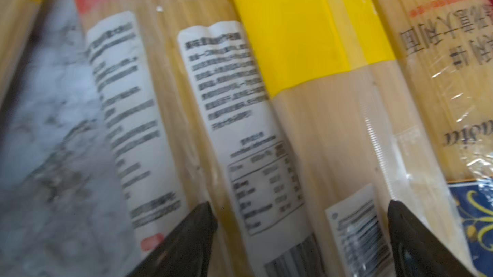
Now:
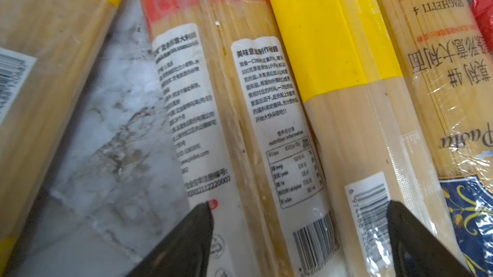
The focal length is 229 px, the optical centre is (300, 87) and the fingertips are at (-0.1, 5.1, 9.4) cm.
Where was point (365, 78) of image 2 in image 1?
[347, 64]
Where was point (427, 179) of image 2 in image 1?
[429, 187]
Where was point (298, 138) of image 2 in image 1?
[268, 145]
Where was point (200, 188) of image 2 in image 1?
[144, 218]
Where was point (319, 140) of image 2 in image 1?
[293, 147]
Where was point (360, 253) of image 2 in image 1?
out of view
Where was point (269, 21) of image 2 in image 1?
[228, 2]
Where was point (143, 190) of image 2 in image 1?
[85, 221]
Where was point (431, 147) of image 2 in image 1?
[435, 145]
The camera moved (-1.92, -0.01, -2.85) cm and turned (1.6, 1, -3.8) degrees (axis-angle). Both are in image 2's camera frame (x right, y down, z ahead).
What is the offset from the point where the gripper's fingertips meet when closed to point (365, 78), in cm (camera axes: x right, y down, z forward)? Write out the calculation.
Match in image 1: (347, 64)
Lens distortion: small
Without the rotation = (347, 64) rotated by (-1.6, -1, 3.8) degrees = (344, 74)
Parallax in x = 344 − 365 = -21 px
Pixels from centre = 344 − 300 = 44 px
Depth = (focal length × move right − pixels from centre × move ahead) / parallax = (229 × (-1.92) − 44 × (-2.85)) / (-21) = (-439.68 − (-125.4)) / (-21) = -314.28 / (-21) = 15.0 cm
Right of the camera = (x − centre x) × depth / focal length = (365 − 300) × 15.0 / 229 = 4.3 cm
Down from the camera = (y − centre y) × depth / focal length = (78 − 87) × 15.0 / 229 = -0.6 cm
From the fingertips = (right, down, depth) − fingertips = (4.3, -0.6, 15.0) − (-0.1, 5.1, 9.4) = (4.4, -5.7, 5.6) cm
Between the fingers? no
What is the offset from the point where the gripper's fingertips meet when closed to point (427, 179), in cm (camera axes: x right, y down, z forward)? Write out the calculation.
Match in image 1: (429, 187)
Lens distortion: small
Without the rotation = (429, 187) rotated by (-1.6, -1, 3.8) degrees = (418, 202)
Parallax in y = 202 − 179 = 23 px
Pixels from centre = 202 − 87 = 115 px
Depth = (focal length × move down − pixels from centre × move ahead) / parallax = (229 × (-0.01) − 115 × (-2.85)) / 23 = (-2.29 − (-327.75)) / 23 = 325.46 / 23 = 14.2 cm
Right of the camera ≈ 7.9 cm
Down from the camera ≈ 5.3 cm
From the fingertips = (right, down, depth) − fingertips = (7.9, 5.3, 14.2) − (-0.1, 5.1, 9.4) = (8.0, 0.2, 4.8) cm
Between the fingers? no
